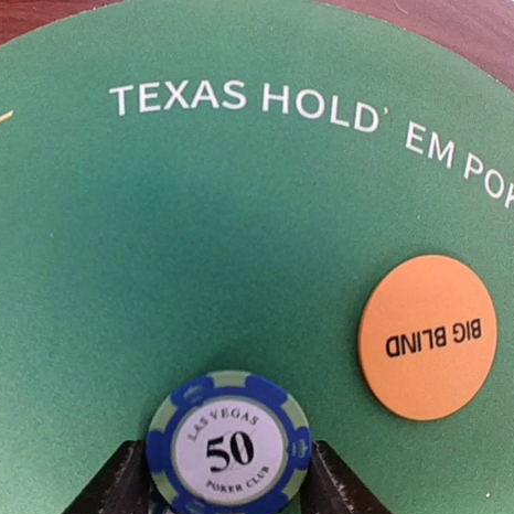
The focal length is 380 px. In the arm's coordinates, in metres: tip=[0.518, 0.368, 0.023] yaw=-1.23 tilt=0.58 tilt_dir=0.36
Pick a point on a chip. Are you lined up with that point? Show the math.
Chip: at (228, 438)
Where the gripper would land: (224, 462)
Offset right in the image ≈ 0.001 m
Offset up in the image ≈ 0.012 m
Image right, in the arm's axes = (cos(yaw), sin(yaw)) = (cos(-1.23), sin(-1.23)) = (0.334, -0.942)
Image up, in the arm's axes = (-sin(yaw), cos(yaw)) = (0.942, 0.334)
Move = offset right × image right + offset up × image up = 0.001 × (0.334, -0.942) + 0.012 × (0.942, 0.334) = (0.012, 0.003) m
Goal = tip + move = (0.518, 0.368) + (0.012, 0.003) = (0.530, 0.371) m
Distance to move = √(0.012² + 0.003²) = 0.012 m
Lined up (within 0.02 m)? 0.012 < 0.02, so yes
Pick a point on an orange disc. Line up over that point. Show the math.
Orange disc: at (427, 341)
Where the gripper would land: (224, 462)
Offset right in the image ≈ 0.060 m
Offset up in the image ≈ 0.031 m
Image right, in the arm's axes = (cos(yaw), sin(yaw)) = (cos(-1.23), sin(-1.23)) = (0.334, -0.942)
Image up, in the arm's axes = (-sin(yaw), cos(yaw)) = (0.942, 0.334)
Move = offset right × image right + offset up × image up = 0.060 × (0.334, -0.942) + 0.031 × (0.942, 0.334) = (0.049, -0.046) m
Goal = tip + move = (0.518, 0.368) + (0.049, -0.046) = (0.567, 0.322) m
Distance to move = √(0.049² + (-0.046)²) = 0.067 m
Lined up already (within 0.02 m)? 0.067 ≥ 0.02, so no
